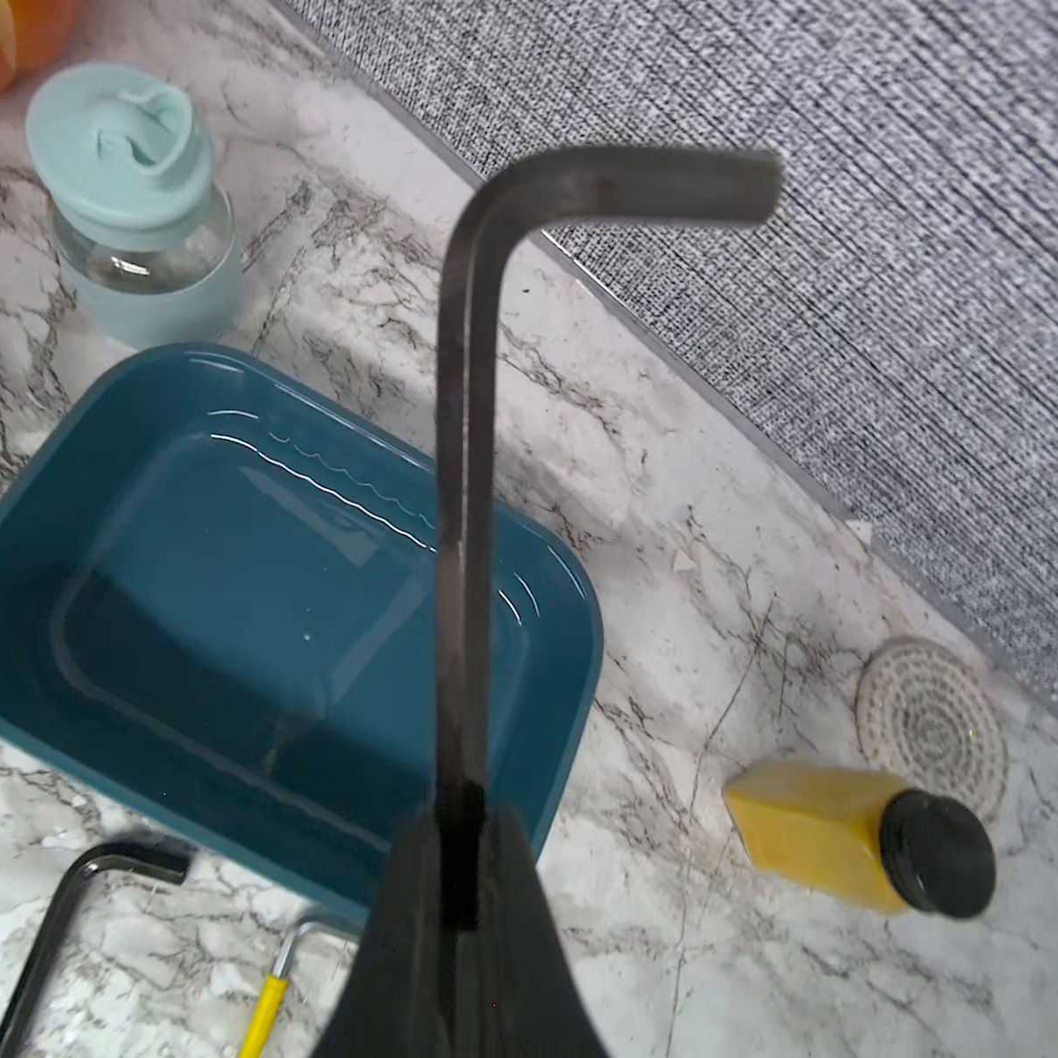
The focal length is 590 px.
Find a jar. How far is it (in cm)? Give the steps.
Position in the image: (121, 148)
Endpoints: (48, 225), (216, 186)
Size in the image = sqrt((216 - 48)**2 + (225 - 186)**2) = 172 px
True size ~ 7.1 cm
Depth = focal length * true size / size in the image = 590 * 7.1 / 172 = 24.4 cm
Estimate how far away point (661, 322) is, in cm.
38.1
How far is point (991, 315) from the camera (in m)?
0.274
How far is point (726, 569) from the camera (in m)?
0.377
